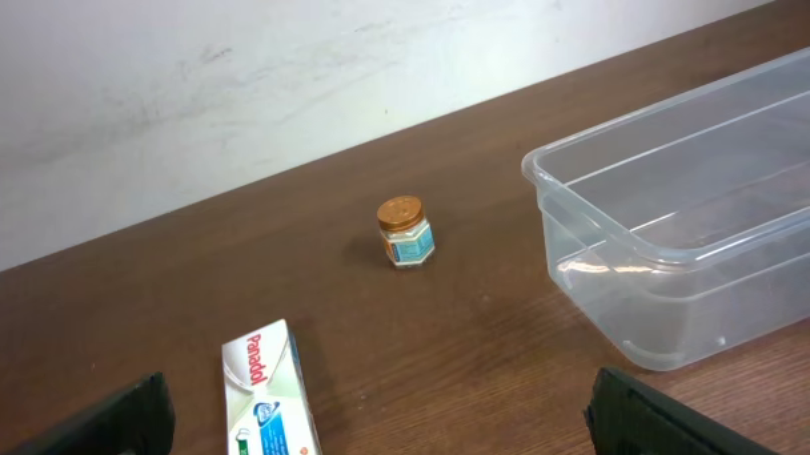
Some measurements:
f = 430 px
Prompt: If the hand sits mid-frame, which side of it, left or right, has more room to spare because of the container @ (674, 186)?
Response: left

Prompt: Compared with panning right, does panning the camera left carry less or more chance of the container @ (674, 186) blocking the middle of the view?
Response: less

